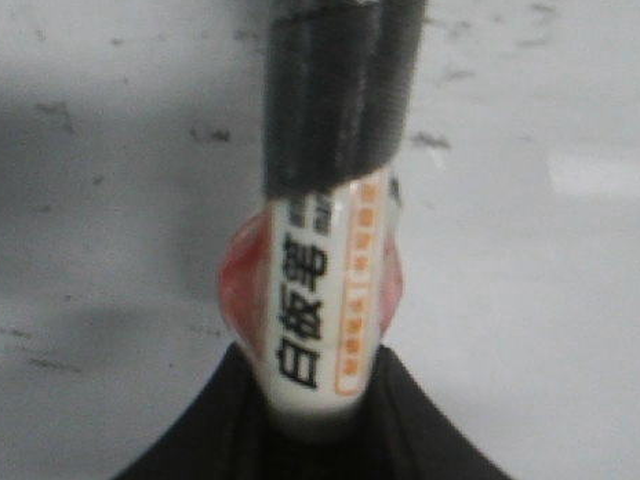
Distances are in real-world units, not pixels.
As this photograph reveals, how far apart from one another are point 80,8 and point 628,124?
0.098 meters

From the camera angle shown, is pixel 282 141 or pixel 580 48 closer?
pixel 282 141

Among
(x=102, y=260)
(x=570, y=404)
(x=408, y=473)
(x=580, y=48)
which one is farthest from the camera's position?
(x=570, y=404)

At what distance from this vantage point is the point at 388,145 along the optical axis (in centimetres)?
7.9

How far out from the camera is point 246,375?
0.100 metres

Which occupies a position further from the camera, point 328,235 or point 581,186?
point 581,186

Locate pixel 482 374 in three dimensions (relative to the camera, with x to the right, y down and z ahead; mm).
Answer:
(43, 36, 180)

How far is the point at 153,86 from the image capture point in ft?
0.388

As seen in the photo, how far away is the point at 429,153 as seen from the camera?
130 mm

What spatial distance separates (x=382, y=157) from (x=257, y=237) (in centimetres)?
2.9

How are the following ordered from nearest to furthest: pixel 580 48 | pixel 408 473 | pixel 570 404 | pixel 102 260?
pixel 408 473, pixel 580 48, pixel 102 260, pixel 570 404

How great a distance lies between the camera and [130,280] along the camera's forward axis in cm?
15.3

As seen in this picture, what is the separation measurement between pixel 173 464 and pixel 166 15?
0.233 feet

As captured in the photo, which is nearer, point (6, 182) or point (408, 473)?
point (408, 473)

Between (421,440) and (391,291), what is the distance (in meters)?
0.025

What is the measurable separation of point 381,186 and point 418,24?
19 millimetres

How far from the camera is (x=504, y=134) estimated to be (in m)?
0.127

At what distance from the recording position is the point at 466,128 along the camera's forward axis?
0.413 feet

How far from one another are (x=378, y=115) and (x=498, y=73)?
0.051m

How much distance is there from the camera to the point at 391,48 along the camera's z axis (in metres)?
0.073

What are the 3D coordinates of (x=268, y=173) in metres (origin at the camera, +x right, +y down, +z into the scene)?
(-0.006, -0.008, 0.085)

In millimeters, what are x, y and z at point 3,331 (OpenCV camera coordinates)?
(-78, 23, 168)

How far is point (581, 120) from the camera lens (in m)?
0.125
